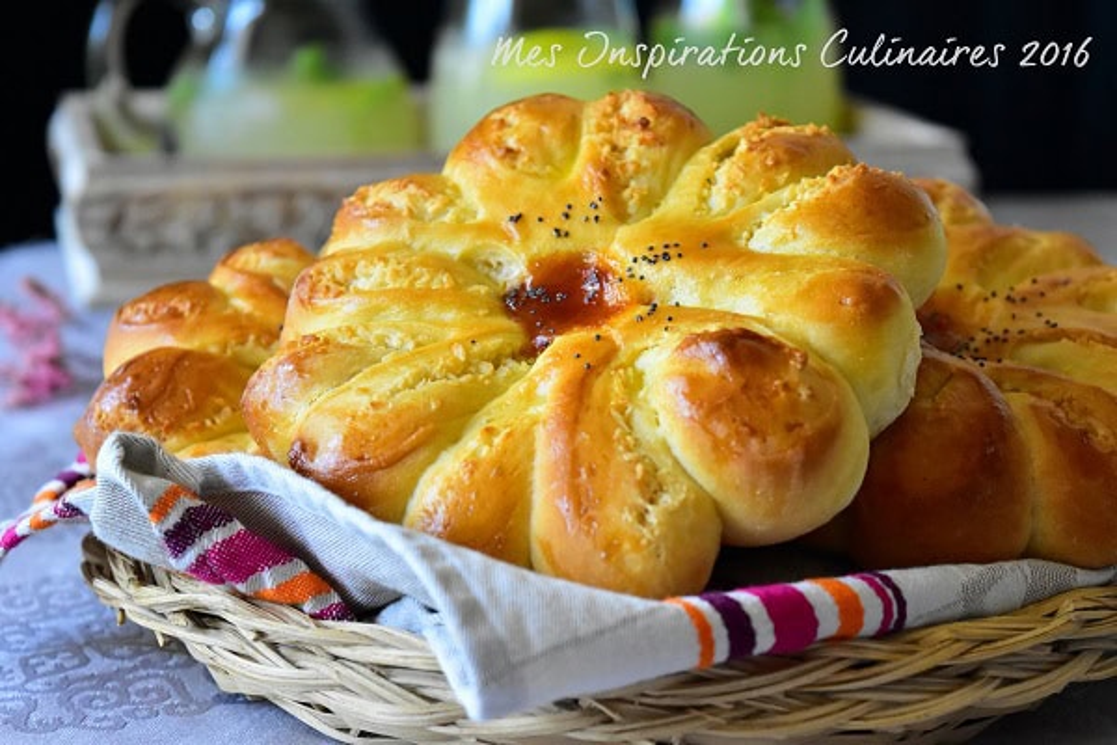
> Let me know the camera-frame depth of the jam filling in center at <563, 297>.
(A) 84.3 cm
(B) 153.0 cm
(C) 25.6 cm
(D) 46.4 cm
(D)
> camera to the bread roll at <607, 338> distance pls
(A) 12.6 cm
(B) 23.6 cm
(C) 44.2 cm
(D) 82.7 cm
(C)
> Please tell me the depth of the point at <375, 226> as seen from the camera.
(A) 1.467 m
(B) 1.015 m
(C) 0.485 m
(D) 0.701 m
(C)
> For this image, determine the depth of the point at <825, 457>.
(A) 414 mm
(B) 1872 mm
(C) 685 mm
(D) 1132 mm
(A)
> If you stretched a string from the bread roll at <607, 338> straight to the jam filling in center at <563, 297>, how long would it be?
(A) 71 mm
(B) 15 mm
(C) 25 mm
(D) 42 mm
(C)
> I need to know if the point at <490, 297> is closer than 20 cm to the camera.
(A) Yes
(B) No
(B)
